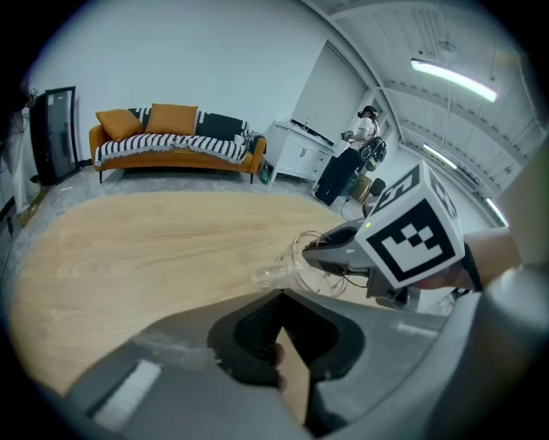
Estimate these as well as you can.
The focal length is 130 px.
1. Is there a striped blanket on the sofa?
Yes, a black-and-white one.
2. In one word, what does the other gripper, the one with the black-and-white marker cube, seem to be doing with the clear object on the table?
Grasping
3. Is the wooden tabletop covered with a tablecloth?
No, the wooden tabletop is bare of any cloth.
4. When you look at this picture and think about how far things are from the camera, which would you say is nearer, the orange sofa at (175,141) or the point at (232,251)?
the point at (232,251)
5. Order the point at (384,220) and the point at (180,235) by distance to the camera: which is closest?
the point at (384,220)
